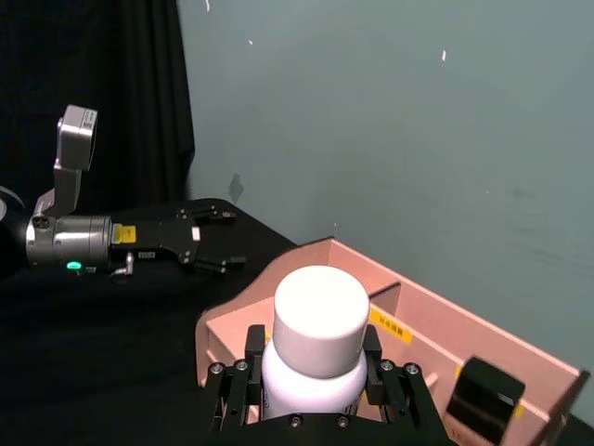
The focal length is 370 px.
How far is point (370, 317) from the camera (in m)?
0.35
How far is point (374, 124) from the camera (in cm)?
55.0
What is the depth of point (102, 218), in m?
0.40
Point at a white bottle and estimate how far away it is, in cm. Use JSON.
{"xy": [314, 364], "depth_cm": 12.2}
